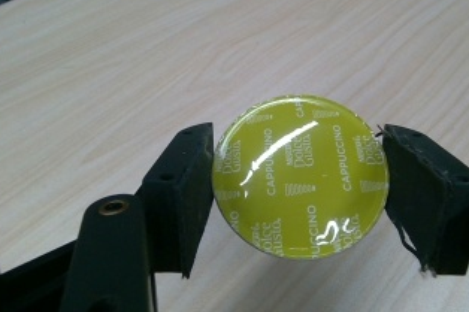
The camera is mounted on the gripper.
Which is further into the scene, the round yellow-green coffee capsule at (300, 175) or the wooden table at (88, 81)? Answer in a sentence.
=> In this photo, of the round yellow-green coffee capsule at (300, 175) and the wooden table at (88, 81), the more distant one is the wooden table.
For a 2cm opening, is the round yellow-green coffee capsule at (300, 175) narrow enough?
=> nope
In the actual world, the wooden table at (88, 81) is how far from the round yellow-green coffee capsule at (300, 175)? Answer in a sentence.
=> A straight line from the wooden table at (88, 81) to the round yellow-green coffee capsule at (300, 175) would be 18.7cm long.
